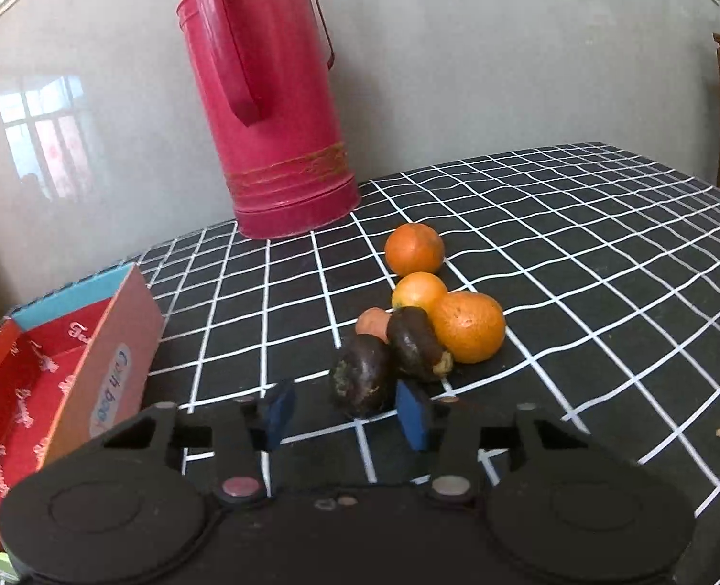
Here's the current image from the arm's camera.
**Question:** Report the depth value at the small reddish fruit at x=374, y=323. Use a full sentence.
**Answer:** From the viewpoint of this photo, the small reddish fruit at x=374, y=323 is 18.6 cm away.

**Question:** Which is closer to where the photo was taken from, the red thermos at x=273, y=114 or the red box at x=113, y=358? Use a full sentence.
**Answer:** Of the two, the red thermos at x=273, y=114 and the red box at x=113, y=358, the one nearest the camera is the red box.

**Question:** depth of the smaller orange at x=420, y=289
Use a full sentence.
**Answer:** The camera's distance to the smaller orange at x=420, y=289 comes out to 18.6 cm.

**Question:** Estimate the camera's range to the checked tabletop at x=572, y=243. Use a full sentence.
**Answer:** Measured from the camera, the checked tabletop at x=572, y=243 is 25.0 cm away.

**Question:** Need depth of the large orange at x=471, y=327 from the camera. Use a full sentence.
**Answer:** In camera coordinates, the large orange at x=471, y=327 has a depth of 15.6 cm.

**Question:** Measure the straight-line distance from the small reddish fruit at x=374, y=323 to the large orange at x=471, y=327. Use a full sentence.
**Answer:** The small reddish fruit at x=374, y=323 and the large orange at x=471, y=327 sit about 5.3 cm from each other.

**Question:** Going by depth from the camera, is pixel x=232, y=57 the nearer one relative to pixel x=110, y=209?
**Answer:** Yes.

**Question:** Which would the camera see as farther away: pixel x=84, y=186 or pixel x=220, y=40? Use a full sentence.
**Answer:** Of the two, pixel x=84, y=186 and pixel x=220, y=40, the farther is pixel x=84, y=186.

